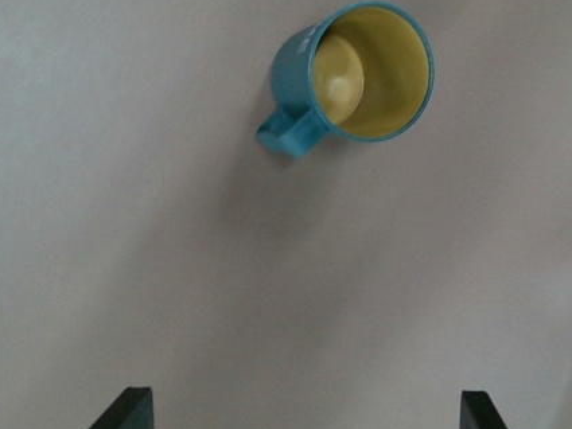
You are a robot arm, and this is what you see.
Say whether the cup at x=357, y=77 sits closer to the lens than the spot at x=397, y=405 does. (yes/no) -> Yes.
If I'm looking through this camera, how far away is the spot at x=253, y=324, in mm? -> 413mm.
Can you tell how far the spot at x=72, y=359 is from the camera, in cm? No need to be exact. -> 38cm.
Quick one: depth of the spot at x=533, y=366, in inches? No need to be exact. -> 20in.
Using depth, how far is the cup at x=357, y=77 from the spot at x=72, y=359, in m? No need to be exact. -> 0.29m.
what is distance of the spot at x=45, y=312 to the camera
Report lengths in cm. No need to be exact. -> 37cm.
